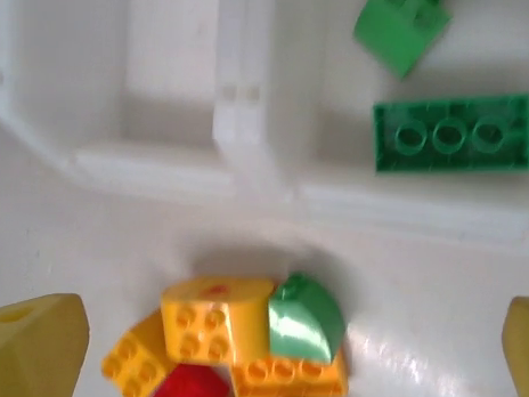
Where would you grab the small green studded plastic brick near (483, 134), its right or left side, to pull it in toward the middle of the image?
left
To put the small green studded plastic brick near (483, 134) at the image centre by turning the camera, should the camera turn right or left?
right
